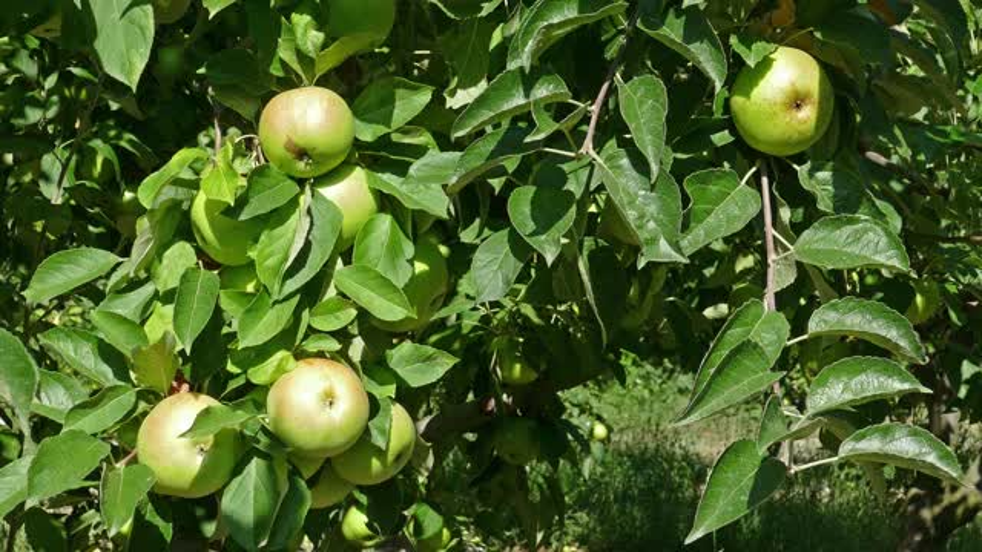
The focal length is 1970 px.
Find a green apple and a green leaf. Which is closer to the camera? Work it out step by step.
Green apple: pixel (783, 101), depth ≈ 145.0 cm
Green leaf: pixel (902, 450), depth ≈ 125.8 cm
Depths: 125.8 < 145.0
Closer: green leaf
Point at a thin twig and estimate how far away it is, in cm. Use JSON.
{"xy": [769, 241], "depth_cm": 141.8}
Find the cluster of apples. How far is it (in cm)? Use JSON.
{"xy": [296, 420], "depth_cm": 140.9}
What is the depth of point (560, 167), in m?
1.426
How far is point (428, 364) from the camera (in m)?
1.525
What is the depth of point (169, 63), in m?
1.935
